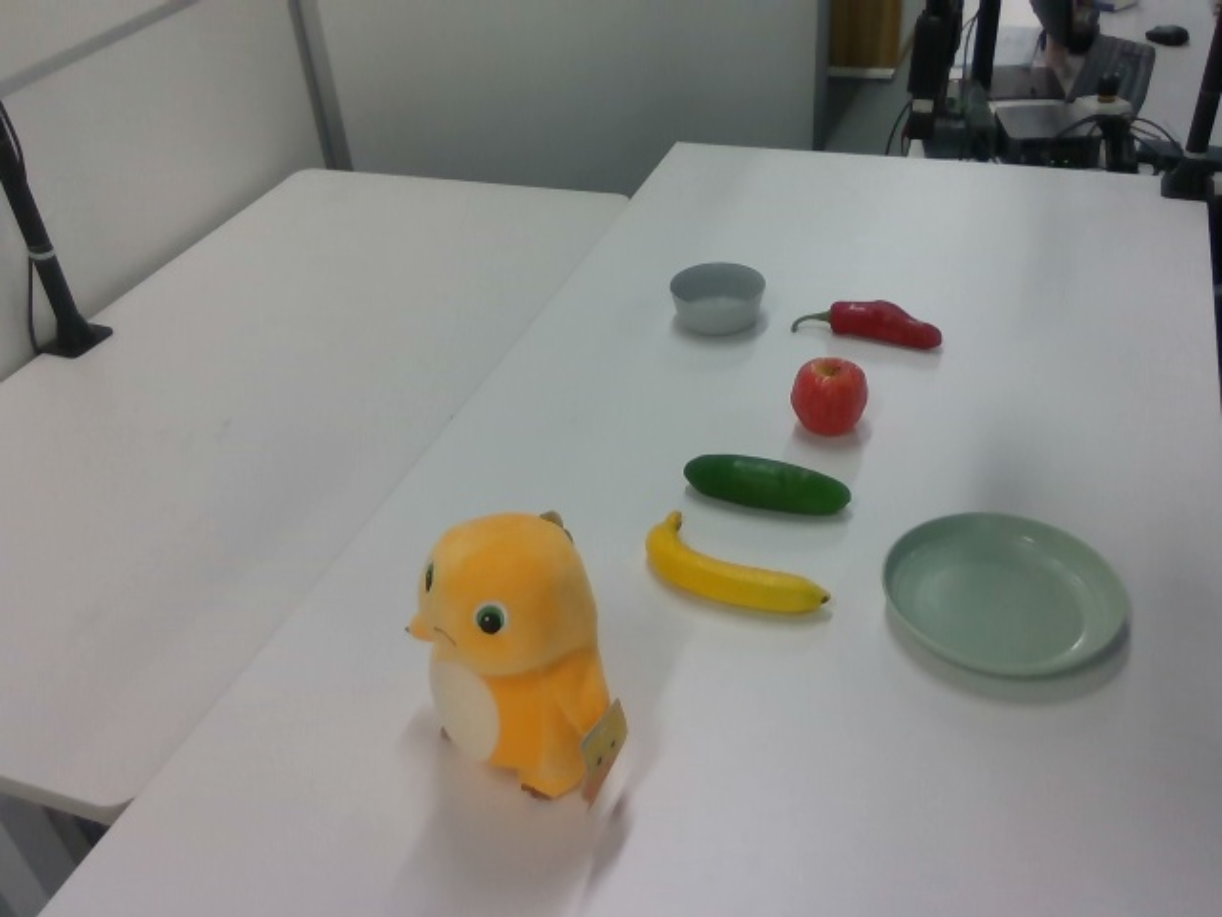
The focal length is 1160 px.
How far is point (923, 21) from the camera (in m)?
0.94
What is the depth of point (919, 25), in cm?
94.3
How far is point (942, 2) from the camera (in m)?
0.96
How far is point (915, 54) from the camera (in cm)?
95.3
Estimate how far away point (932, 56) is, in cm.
94.9
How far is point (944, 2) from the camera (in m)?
0.96
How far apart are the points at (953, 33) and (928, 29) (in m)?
0.05
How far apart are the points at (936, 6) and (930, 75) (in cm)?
11.2
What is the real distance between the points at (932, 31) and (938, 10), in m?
0.03
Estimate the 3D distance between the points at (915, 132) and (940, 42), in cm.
8.1
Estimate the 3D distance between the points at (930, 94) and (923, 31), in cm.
5.1
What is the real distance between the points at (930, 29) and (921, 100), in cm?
6.1
